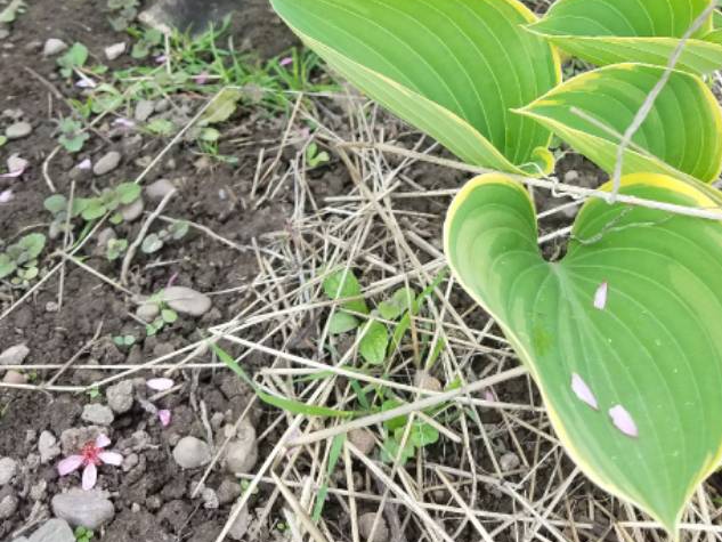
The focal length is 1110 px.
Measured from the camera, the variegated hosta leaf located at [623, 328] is 484 mm away.
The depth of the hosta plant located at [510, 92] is 574 mm.
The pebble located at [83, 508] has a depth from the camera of 531 mm.
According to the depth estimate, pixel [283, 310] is 599 mm from the camera.
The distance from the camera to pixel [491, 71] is 569 mm.
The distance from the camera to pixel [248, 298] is 618 mm.
